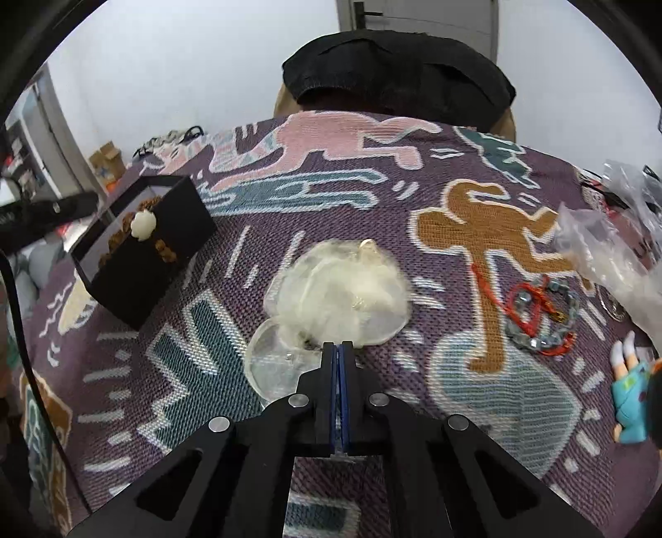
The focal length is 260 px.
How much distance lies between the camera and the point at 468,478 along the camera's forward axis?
0.141 ft

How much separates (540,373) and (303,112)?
1.233ft

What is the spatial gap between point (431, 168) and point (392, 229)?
109 millimetres

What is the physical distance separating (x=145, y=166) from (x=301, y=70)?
34.9 cm

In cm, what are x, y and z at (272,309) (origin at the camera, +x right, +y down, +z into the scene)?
(-3.9, 1.6, 15.5)

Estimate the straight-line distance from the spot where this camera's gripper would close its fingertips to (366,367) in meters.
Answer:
0.017

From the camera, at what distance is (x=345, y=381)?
0.300 feet

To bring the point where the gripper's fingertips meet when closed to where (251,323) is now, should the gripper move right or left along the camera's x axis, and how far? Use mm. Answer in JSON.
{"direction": "left", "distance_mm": 53}

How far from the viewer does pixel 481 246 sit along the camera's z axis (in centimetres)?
16.7

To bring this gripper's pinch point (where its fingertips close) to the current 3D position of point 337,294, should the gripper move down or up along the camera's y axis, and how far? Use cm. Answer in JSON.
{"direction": "up", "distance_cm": 3.1}

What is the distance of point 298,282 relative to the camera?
0.479ft

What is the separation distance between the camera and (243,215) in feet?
0.705

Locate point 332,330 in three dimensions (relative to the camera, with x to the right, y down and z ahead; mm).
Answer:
(-1, 24, 136)

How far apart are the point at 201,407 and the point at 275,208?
168mm

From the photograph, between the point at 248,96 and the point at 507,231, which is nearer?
the point at 507,231

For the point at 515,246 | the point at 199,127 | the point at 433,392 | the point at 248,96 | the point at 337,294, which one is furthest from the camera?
the point at 199,127

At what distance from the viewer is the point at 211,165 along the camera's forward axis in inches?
11.70

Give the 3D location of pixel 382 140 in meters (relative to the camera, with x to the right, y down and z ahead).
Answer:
(0.058, -0.178, 0.274)

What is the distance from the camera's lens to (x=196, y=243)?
7.48 inches

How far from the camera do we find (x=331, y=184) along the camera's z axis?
22.6cm

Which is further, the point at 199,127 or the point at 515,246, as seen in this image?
the point at 199,127

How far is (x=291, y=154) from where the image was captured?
10.80 inches

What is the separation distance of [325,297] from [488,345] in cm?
10.0

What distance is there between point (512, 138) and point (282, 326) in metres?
0.539

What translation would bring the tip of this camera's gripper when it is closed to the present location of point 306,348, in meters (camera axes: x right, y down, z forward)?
(-0.017, -0.001, 0.007)

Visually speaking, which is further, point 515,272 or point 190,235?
point 190,235

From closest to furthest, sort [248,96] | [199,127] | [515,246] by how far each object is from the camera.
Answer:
[515,246]
[248,96]
[199,127]
